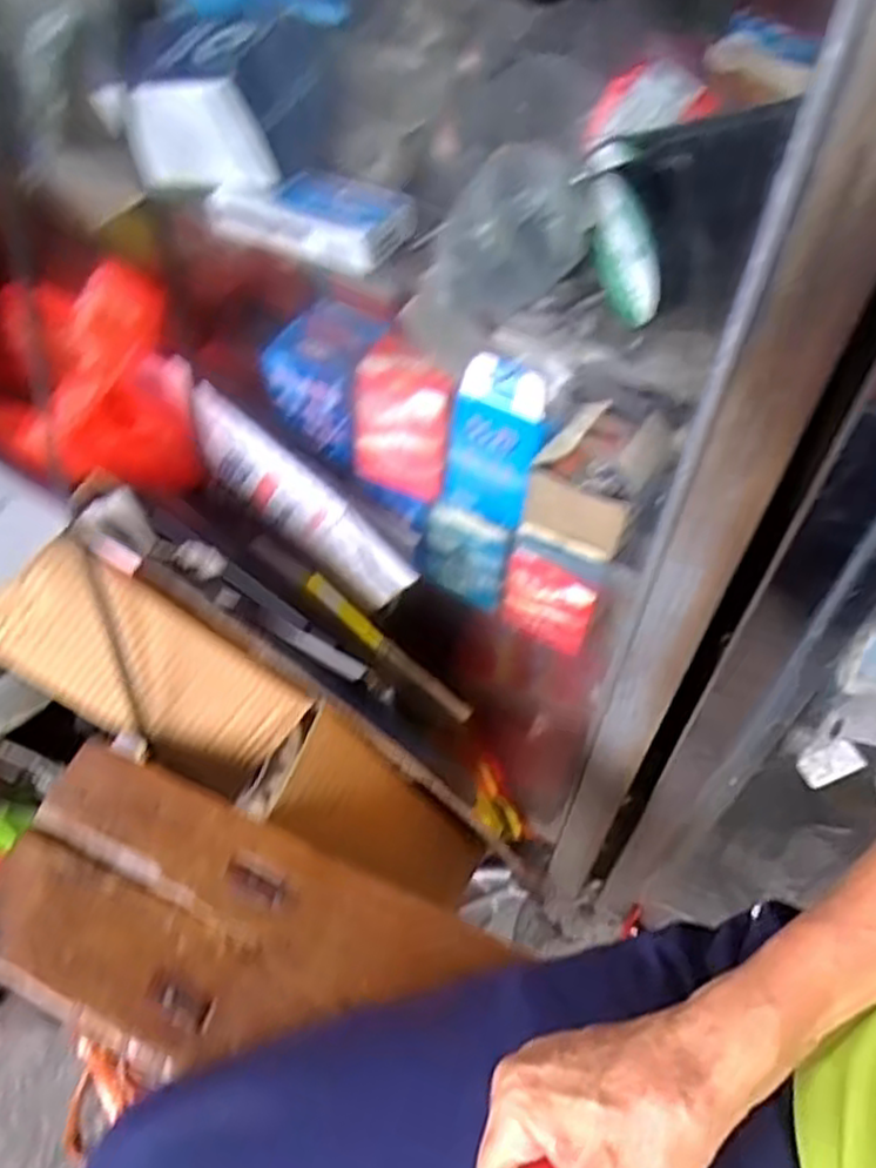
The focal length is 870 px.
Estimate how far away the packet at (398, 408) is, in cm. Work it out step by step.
Edge pixels: (402, 338), (382, 490)
True size ≈ 9.6 cm
Size in the image = √((402 − 382)² + (490 − 338)²) = 153 px
Distance from the camera = focal length × true size ÷ size in the image = 870 × 9.6 ÷ 153 = 54.6 cm
